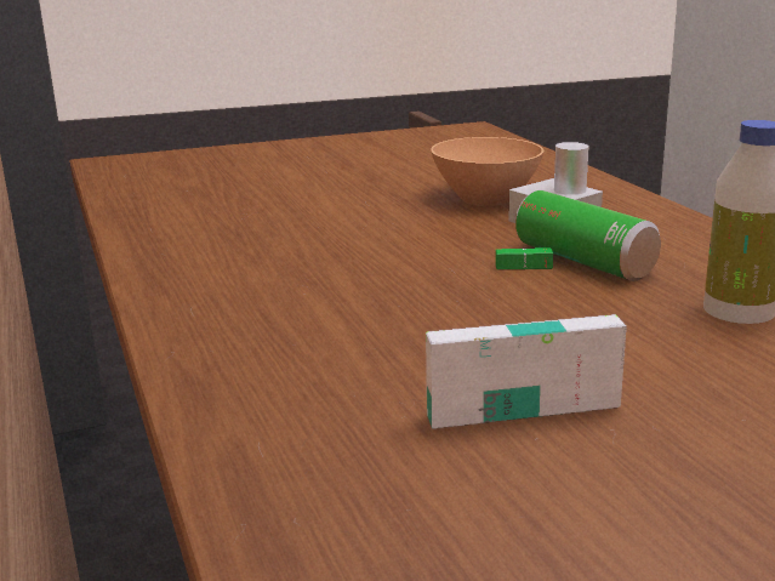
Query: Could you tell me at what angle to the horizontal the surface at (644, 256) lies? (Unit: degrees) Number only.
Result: 90
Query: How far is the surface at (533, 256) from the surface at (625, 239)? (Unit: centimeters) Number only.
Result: 8.8
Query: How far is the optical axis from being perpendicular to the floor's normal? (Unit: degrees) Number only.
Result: 22
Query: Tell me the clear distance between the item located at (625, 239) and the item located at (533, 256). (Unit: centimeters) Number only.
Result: 0.4
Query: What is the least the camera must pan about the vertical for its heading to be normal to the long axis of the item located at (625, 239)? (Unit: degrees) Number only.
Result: 53
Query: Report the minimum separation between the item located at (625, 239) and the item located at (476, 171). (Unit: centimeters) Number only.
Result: 8.5
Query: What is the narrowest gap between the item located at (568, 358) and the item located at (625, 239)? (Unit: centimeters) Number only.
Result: 19.3
